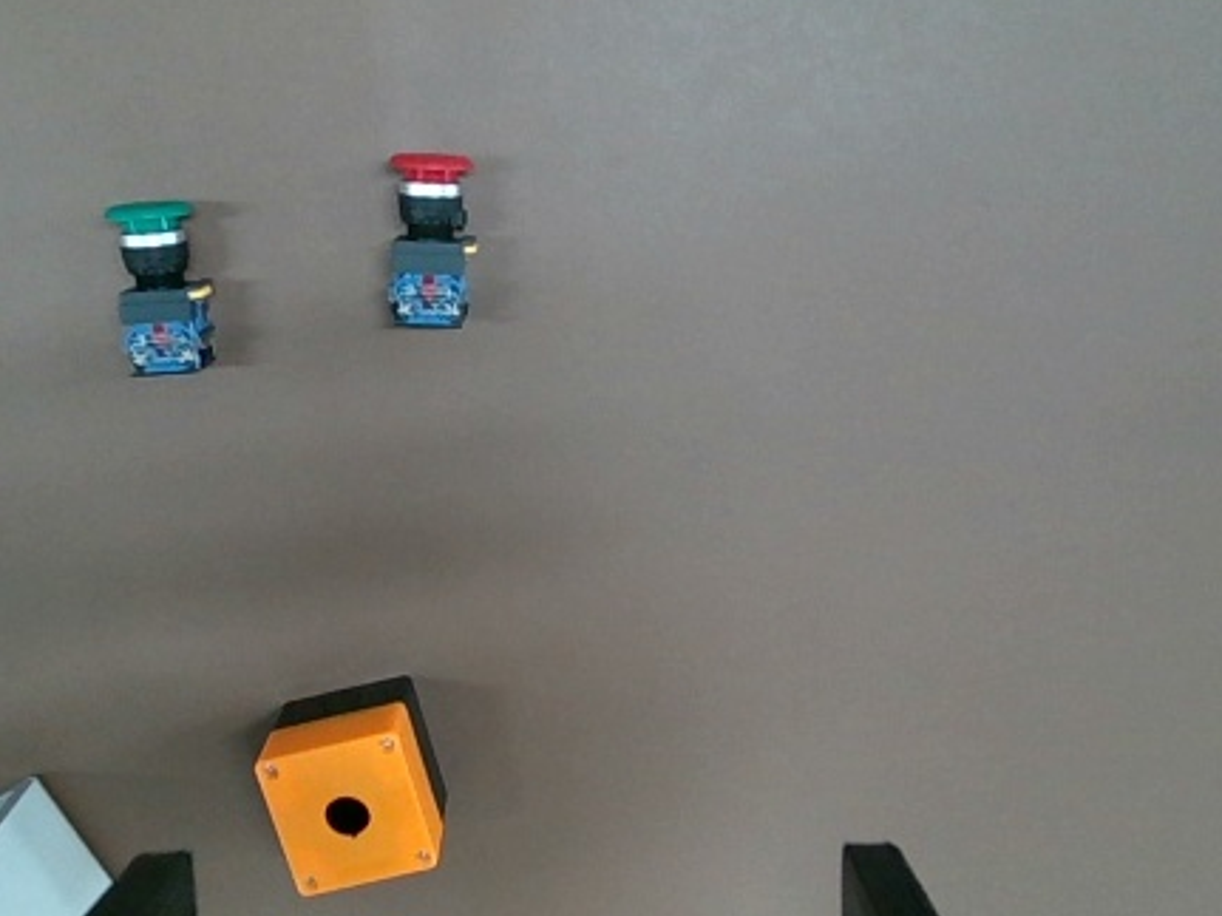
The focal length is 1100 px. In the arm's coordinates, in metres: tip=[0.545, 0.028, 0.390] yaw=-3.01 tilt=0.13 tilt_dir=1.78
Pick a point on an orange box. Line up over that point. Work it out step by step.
Orange box: pixel (350, 781)
Where the gripper would land: (554, 392)
Gap right in the picture ≈ -0.102 m
Gap up in the picture ≈ -0.178 m
Picture right, in the arm's axes = (cos(yaw), sin(yaw)) = (cos(-3.01), sin(-3.01)) = (-0.991, -0.131)
Picture up, in the arm's axes = (-sin(yaw), cos(yaw)) = (0.131, -0.991)
Move = gap right × picture right + gap up × picture up = -0.102 × (-0.991, -0.131) + (-0.178) × (0.131, -0.991) = (0.078, 0.190) m
Target = tip + move = (0.545, 0.028) + (0.078, 0.190) = (0.623, 0.218) m
Distance to move = √(0.078² + 0.190²) = 0.205 m
Lined up to begin with (within 0.02 m)? 0.205 ≥ 0.02, so no
